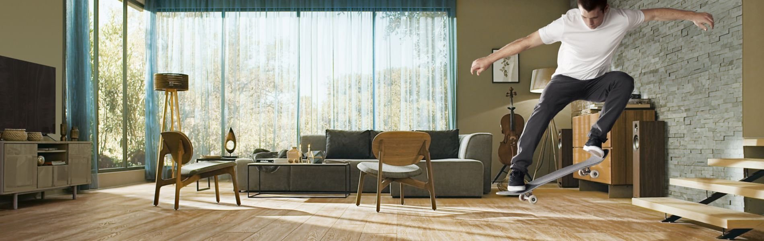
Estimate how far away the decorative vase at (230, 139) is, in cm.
671.1
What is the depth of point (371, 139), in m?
6.582
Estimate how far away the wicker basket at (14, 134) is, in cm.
494.5
